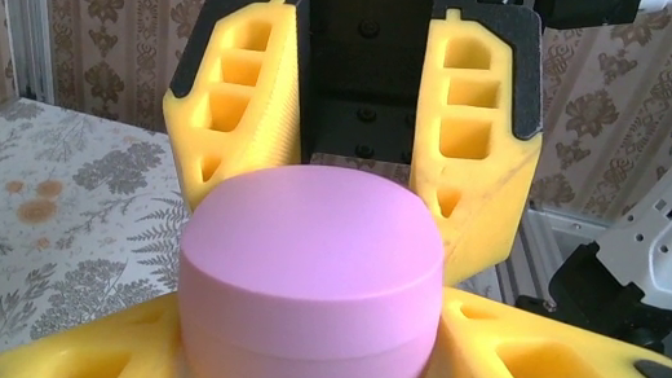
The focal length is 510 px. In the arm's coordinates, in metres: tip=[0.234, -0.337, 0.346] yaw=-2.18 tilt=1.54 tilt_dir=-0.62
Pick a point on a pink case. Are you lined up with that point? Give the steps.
Pink case: pixel (310, 295)
Where the gripper would land if lowered straight down: (311, 312)
Gap right in the image ≈ -0.005 m
Gap up in the image ≈ -0.023 m, ignoring height (the point only appears above the landing spot because of the viewpoint)
Image right, in the arm's axes = (cos(yaw), sin(yaw)) = (cos(-2.18), sin(-2.18)) = (-0.572, -0.820)
Image up, in the arm's axes = (-sin(yaw), cos(yaw)) = (0.820, -0.572)
Move = gap right · image right + gap up · image up = -0.005 · (-0.572, -0.820) + (-0.023) · (0.820, -0.572) = (-0.016, 0.017) m
Goal = tip + move = (0.234, -0.337) + (-0.016, 0.017) = (0.218, -0.320) m
Length of the move = √((-0.016)² + 0.017²) = 0.023 m
Lined up (within 0.02 m)? 0.023 ≥ 0.02, so no
